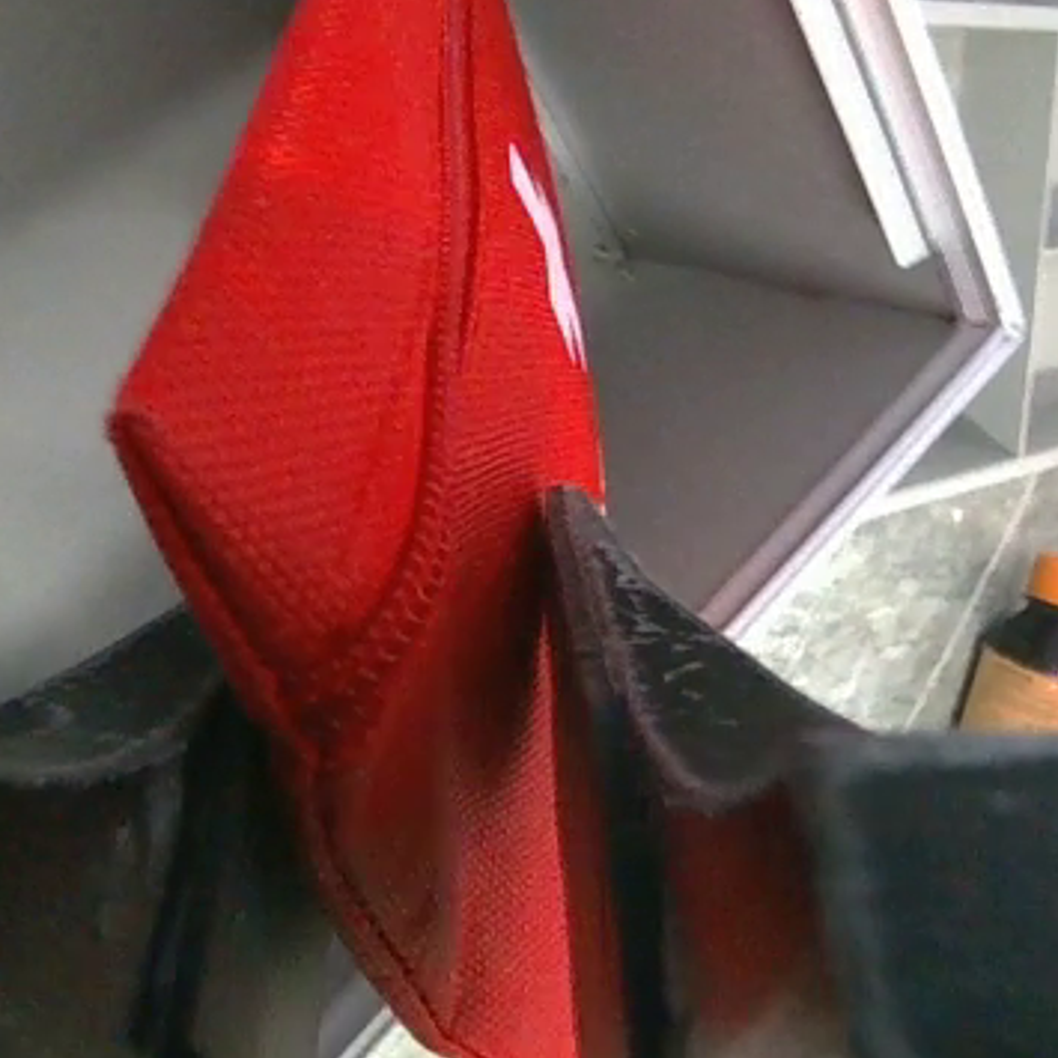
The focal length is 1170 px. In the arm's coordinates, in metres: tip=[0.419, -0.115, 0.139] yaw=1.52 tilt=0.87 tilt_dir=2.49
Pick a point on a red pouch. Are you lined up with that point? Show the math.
Red pouch: pixel (353, 403)
Going straight down, the gripper lands at: (195, 362)
Gap right in the image: about -0.034 m (measured parallel to the ground, though from here the point appears right of the landing spot)
Gap up in the image: about 0.023 m (measured parallel to the ground, though from here the point appears below the landing spot)
Image right, in the arm's axes = (cos(yaw), sin(yaw)) = (cos(1.52), sin(1.52)) = (0.051, 0.999)
Image up, in the arm's axes = (-sin(yaw), cos(yaw)) = (-0.999, 0.051)
Move = gap right * image right + gap up * image up = -0.034 * (0.051, 0.999) + 0.023 * (-0.999, 0.051) = (-0.025, -0.033) m
Goal = tip + move = (0.419, -0.115) + (-0.025, -0.033) = (0.394, -0.148) m
Distance to move = sqrt((-0.025)^2 + (-0.033)^2) = 0.041 m
Lined up (within 0.02 m)? 0.041 >= 0.02, so no
